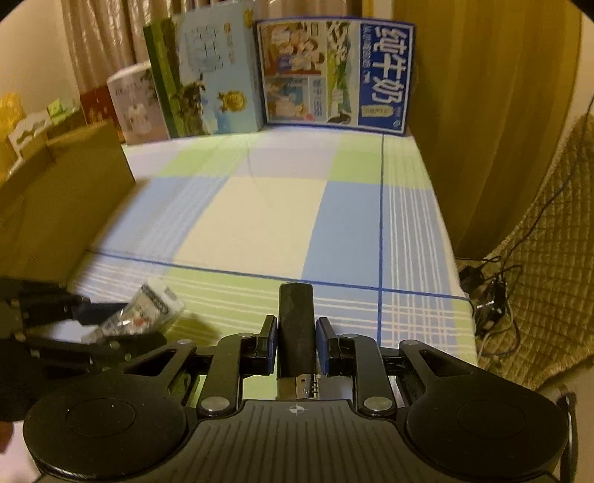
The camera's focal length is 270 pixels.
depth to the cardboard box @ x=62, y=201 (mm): 260
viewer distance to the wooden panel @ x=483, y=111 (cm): 47
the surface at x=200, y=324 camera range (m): 0.24
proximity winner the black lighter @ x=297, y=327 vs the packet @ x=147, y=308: black lighter
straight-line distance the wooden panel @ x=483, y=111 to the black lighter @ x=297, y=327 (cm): 66
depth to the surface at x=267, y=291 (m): 0.26
